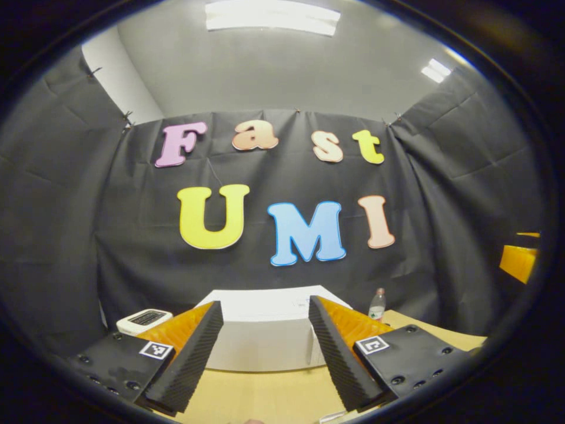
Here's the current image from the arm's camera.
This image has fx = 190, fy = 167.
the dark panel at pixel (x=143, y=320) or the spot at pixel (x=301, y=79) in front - the dark panel at pixel (x=143, y=320)
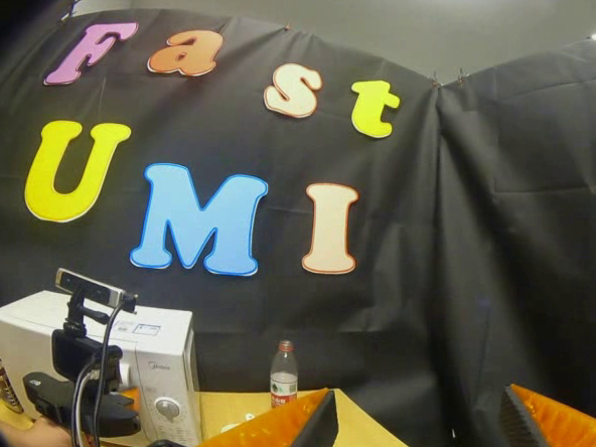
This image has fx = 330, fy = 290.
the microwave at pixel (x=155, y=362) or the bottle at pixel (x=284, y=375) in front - the microwave
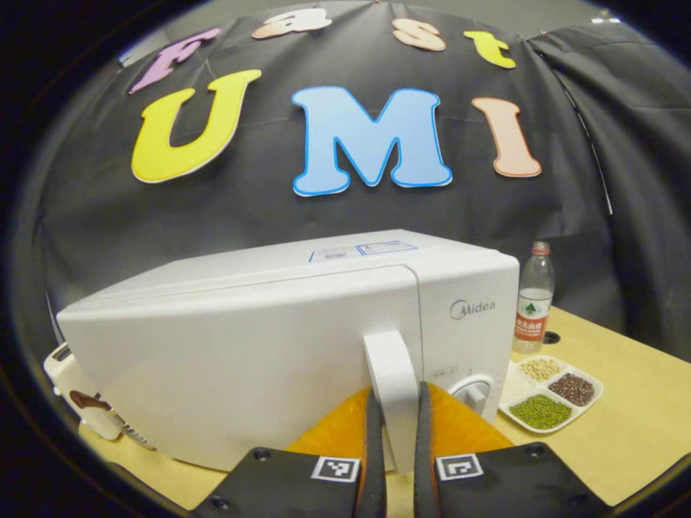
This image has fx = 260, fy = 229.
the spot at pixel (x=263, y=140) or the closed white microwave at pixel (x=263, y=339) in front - the closed white microwave at pixel (x=263, y=339)
